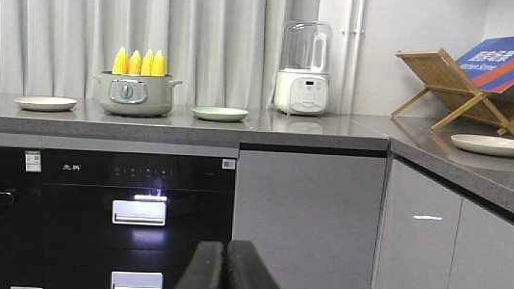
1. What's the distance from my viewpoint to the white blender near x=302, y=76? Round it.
about 1.8 metres
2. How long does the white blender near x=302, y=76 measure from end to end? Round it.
about 0.4 metres
